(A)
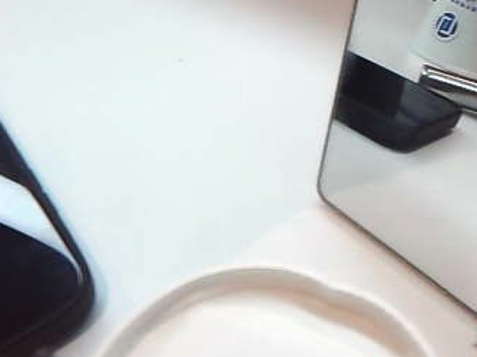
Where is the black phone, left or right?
right

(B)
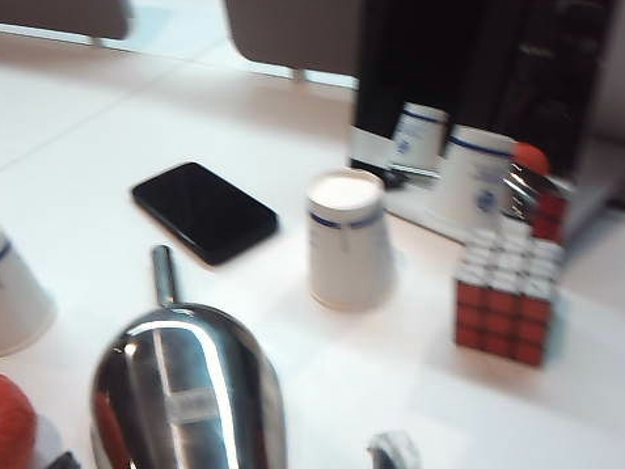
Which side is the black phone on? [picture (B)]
left

